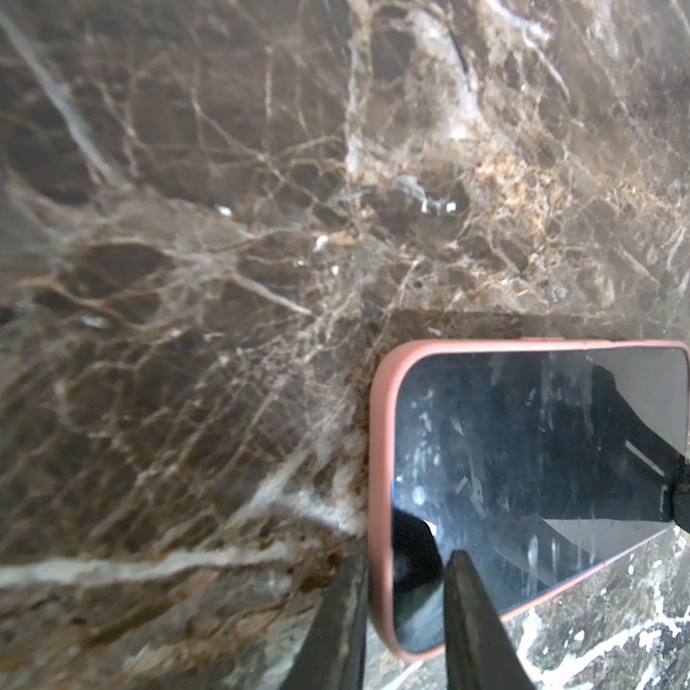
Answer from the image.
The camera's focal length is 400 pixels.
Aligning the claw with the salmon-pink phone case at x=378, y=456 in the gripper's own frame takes 0.2 inches to the left and 1.1 inches up.
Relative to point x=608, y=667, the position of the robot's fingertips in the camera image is higher.
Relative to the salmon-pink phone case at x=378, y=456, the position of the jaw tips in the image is lower.
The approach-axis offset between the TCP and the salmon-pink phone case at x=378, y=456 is 0.4 inches.
